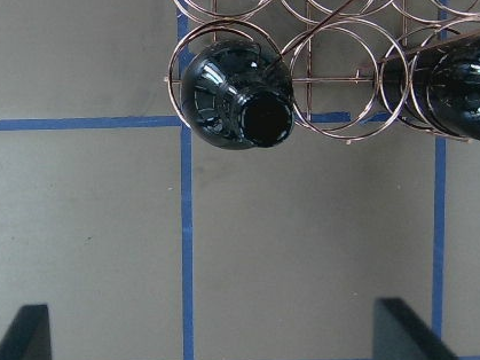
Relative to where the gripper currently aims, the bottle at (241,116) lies 21 mm to the right and 51 mm up.
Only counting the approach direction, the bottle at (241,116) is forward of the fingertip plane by 86 mm.
